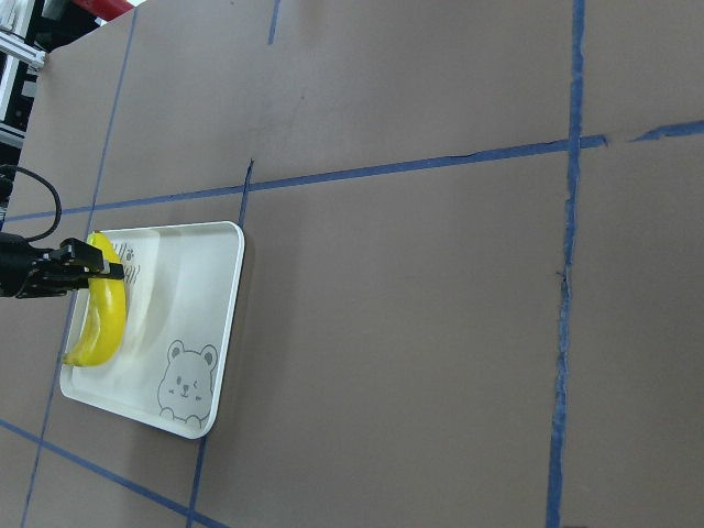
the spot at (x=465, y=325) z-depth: 0.44m
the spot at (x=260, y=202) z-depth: 0.63m
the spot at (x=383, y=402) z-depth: 0.47m
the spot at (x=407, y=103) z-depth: 0.53m
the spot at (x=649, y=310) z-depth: 0.36m
